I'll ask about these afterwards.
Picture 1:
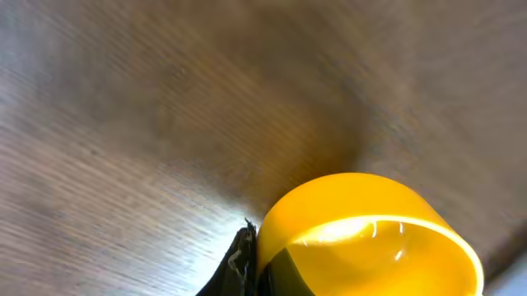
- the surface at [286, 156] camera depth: 10.3 cm
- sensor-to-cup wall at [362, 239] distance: 10.3 cm
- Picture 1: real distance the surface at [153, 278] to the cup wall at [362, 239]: 8.5 cm
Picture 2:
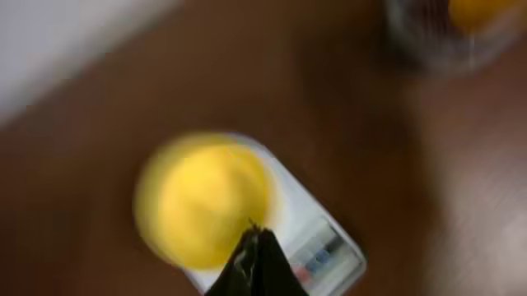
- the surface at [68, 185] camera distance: 34.4 cm
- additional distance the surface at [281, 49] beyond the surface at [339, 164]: 5.1 cm
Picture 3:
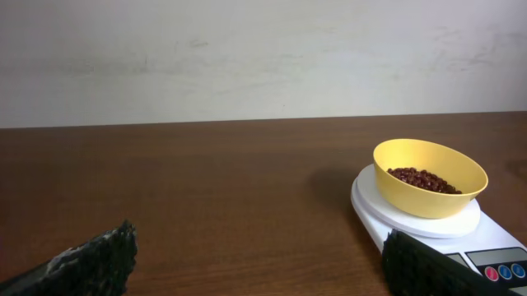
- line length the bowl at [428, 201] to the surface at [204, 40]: 47.7 cm
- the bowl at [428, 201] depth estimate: 27.6 cm
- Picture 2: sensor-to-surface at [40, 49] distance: 37.9 cm
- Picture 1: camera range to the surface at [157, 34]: 7.8 cm
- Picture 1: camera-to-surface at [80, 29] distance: 7.3 cm
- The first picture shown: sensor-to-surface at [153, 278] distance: 10.8 cm
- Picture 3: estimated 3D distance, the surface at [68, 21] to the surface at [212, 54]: 26.8 cm
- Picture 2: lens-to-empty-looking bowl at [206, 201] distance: 27.9 cm
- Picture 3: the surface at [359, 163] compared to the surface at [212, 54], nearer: The surface at [359, 163]
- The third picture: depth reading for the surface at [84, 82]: 54.7 cm
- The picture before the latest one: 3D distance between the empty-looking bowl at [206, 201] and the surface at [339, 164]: 16.0 cm
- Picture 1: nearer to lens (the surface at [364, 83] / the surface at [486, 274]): The surface at [364, 83]
